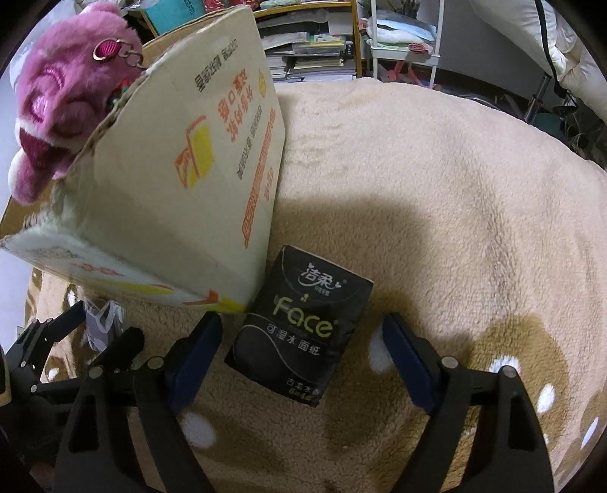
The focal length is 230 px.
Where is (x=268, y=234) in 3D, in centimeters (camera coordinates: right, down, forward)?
(-1.9, -1.0, 13.2)

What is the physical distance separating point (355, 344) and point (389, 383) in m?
0.029

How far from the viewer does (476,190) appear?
12.6 cm

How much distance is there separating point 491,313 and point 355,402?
92 millimetres

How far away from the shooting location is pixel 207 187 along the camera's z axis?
2.65 inches

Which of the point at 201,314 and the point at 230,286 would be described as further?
the point at 201,314

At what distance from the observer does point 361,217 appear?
0.440 feet

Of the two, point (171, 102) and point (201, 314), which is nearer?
point (171, 102)

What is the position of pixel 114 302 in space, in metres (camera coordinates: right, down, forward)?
(-0.148, 0.039, 0.137)

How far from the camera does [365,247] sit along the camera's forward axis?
128mm

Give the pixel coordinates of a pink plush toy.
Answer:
[64,90]

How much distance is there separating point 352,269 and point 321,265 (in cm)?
2.7

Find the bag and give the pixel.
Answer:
(102, 322)

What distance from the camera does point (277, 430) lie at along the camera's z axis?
0.101m

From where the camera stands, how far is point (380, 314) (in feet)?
0.376

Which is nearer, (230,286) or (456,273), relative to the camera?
(230,286)

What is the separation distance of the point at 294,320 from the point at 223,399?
2.78 inches

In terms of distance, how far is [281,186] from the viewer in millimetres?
152

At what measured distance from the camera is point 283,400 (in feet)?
0.349

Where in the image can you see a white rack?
(404, 54)
